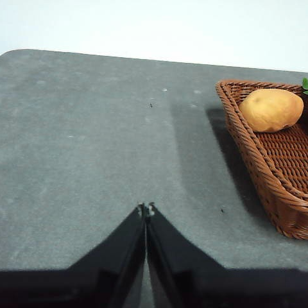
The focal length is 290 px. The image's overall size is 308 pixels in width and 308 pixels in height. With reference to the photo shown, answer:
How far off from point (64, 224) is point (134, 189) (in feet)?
0.27

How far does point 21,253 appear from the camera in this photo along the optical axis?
0.23 metres

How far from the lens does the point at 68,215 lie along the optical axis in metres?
0.27

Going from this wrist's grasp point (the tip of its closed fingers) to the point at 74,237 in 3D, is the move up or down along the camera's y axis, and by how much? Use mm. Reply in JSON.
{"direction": "down", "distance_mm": 46}

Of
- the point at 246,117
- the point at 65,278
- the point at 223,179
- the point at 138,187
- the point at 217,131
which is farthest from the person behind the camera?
the point at 217,131

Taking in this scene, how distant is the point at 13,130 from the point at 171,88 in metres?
0.31

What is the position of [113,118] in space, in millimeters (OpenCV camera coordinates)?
(-62, -54, 443)

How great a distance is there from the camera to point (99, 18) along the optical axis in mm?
660

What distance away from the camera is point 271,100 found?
0.40m

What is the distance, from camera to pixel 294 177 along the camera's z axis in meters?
0.34

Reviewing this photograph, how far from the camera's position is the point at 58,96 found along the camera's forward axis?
1.598ft

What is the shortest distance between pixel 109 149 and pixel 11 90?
237 mm

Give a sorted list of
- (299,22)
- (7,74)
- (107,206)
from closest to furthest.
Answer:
(107,206) < (7,74) < (299,22)

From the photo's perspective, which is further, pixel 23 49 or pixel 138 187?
pixel 23 49

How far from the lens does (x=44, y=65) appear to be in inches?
24.16

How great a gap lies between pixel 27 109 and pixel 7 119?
3.9 cm

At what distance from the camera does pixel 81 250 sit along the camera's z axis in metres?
0.24

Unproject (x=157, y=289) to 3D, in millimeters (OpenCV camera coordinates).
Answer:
(1, 45, 98)

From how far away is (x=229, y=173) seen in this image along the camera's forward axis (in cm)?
35.6

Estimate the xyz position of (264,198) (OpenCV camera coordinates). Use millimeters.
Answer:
(110, 44, 293)

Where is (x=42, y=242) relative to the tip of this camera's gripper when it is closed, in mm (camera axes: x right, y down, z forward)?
(-91, 48, 112)

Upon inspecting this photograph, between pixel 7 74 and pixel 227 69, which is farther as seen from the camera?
pixel 227 69

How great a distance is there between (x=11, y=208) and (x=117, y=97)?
286mm

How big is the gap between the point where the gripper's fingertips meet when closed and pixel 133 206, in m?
0.16

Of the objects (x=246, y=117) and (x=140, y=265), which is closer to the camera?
(x=140, y=265)

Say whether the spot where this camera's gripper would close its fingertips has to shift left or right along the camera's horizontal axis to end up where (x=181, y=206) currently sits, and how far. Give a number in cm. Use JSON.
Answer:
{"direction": "right", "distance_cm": 3.2}

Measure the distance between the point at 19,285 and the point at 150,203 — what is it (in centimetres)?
24.5
